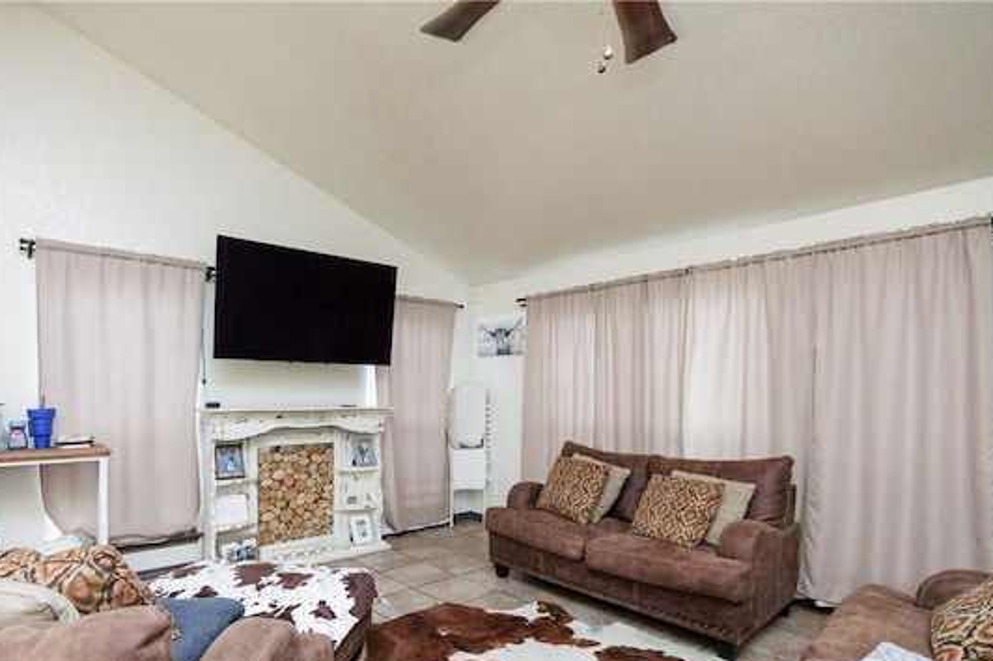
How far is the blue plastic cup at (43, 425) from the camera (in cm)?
307.2
